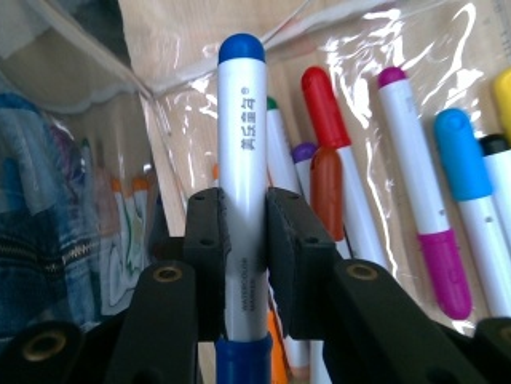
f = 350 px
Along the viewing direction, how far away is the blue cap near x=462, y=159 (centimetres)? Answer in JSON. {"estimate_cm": 17.4}
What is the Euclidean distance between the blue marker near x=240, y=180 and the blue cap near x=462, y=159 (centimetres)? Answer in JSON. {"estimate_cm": 14.3}
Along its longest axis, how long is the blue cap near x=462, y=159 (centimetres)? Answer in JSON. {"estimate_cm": 4.8}
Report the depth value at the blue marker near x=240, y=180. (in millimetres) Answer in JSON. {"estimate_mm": 94}
